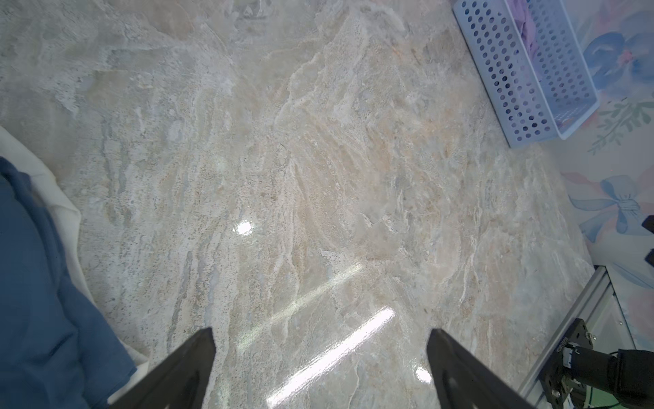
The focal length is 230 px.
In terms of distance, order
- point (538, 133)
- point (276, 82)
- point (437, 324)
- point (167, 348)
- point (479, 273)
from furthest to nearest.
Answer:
point (538, 133) > point (479, 273) > point (437, 324) > point (276, 82) > point (167, 348)

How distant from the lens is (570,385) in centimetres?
44.4

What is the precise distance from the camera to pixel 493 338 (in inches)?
15.39

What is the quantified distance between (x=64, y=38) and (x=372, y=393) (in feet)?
1.61

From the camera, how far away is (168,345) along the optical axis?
0.22m

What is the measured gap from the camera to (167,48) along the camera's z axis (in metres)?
0.25

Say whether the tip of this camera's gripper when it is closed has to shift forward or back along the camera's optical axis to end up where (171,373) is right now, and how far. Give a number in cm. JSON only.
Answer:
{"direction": "back", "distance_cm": 2.6}

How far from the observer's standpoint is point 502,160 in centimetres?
45.7

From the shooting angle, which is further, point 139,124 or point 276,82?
point 276,82

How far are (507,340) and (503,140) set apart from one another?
0.35m

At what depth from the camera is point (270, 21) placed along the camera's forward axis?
300 millimetres

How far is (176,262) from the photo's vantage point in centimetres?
22.8

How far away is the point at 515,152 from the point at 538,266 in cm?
22.3

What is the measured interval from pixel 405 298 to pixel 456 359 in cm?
27.7

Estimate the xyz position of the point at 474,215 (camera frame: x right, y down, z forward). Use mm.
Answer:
(270, 14, 406)

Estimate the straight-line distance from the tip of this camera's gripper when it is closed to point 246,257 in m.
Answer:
0.18

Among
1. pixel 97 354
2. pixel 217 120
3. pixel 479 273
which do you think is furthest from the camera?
pixel 479 273

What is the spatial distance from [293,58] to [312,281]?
0.898 feet

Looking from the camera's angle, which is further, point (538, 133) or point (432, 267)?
point (538, 133)

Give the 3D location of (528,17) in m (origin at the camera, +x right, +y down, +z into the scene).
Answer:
(0.486, -0.419, 0.539)

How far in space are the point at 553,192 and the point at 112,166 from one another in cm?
78.1

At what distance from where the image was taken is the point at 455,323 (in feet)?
1.19

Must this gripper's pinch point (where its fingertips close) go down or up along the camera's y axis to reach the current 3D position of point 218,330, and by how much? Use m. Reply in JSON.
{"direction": "down", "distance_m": 0.068}

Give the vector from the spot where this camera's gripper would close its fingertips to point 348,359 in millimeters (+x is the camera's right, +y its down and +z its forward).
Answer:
(33, 128, 192)

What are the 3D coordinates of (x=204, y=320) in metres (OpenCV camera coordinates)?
(-0.120, 0.107, 0.232)

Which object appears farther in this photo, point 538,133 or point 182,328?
point 538,133

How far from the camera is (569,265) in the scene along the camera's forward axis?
19.98 inches
